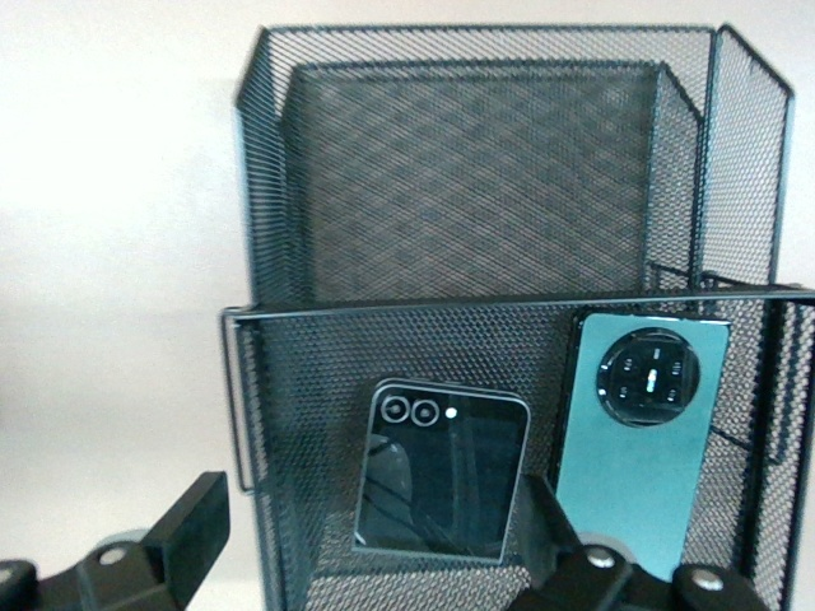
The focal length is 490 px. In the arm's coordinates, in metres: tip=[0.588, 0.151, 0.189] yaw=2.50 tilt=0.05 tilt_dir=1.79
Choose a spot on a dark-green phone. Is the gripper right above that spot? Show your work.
Dark-green phone: at (644, 446)
Where the gripper would land: (380, 422)
Error right in the image: about 0.122 m
Error up in the image: about -0.016 m
Image right, in the arm's axes = (cos(yaw), sin(yaw)) = (cos(2.50), sin(2.50)) = (-0.801, 0.598)
Image up, in the arm's axes = (-sin(yaw), cos(yaw)) = (-0.598, -0.801)
Move = error right * image right + error up * image up = 0.122 * (-0.801, 0.598) + (-0.016) * (-0.598, -0.801) = (-0.088, 0.086) m
Goal = tip + move = (0.588, 0.151) + (-0.088, 0.086) = (0.500, 0.237) m
Distance to move = sqrt((-0.088)^2 + 0.086^2) = 0.123 m
Lined up (within 0.02 m)? 0.123 >= 0.02, so no
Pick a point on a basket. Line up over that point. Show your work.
Basket: at (511, 38)
Where the gripper would land: (380, 422)
Error right in the image: about 0.077 m
Error up in the image: about 0.195 m
Image right, in the arm's axes = (cos(yaw), sin(yaw)) = (cos(2.50), sin(2.50)) = (-0.801, 0.598)
Image up, in the arm's axes = (-sin(yaw), cos(yaw)) = (-0.598, -0.801)
Move = error right * image right + error up * image up = 0.077 * (-0.801, 0.598) + 0.195 * (-0.598, -0.801) = (-0.178, -0.110) m
Goal = tip + move = (0.588, 0.151) + (-0.178, -0.110) = (0.410, 0.041) m
Distance to move = sqrt((-0.178)^2 + (-0.110)^2) = 0.209 m
Lined up before moving (within 0.02 m)? 0.209 >= 0.02, so no
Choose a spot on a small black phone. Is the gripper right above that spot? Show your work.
Small black phone: at (443, 470)
Where the gripper would land: (380, 422)
Error right in the image: about 0.028 m
Error up in the image: about -0.024 m
Image right, in the arm's axes = (cos(yaw), sin(yaw)) = (cos(2.50), sin(2.50)) = (-0.801, 0.598)
Image up, in the arm's axes = (-sin(yaw), cos(yaw)) = (-0.598, -0.801)
Move = error right * image right + error up * image up = 0.028 * (-0.801, 0.598) + (-0.024) * (-0.598, -0.801) = (-0.008, 0.036) m
Goal = tip + move = (0.588, 0.151) + (-0.008, 0.036) = (0.580, 0.187) m
Distance to move = sqrt((-0.008)^2 + 0.036^2) = 0.037 m
Lined up (within 0.02 m)? 0.037 >= 0.02, so no
